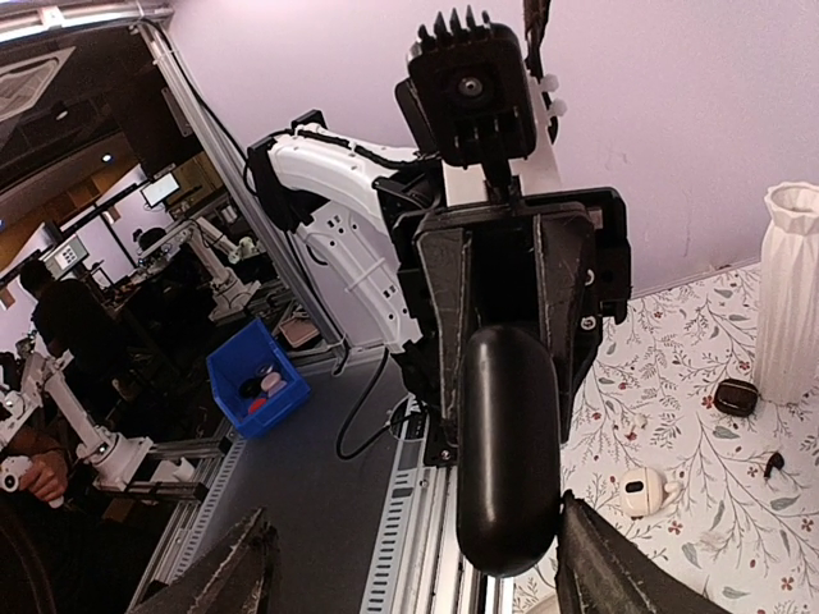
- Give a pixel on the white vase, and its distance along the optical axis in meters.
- x=787, y=294, 0.299 metres
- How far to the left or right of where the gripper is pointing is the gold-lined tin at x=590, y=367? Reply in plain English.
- There isn't a gold-lined tin in this view.
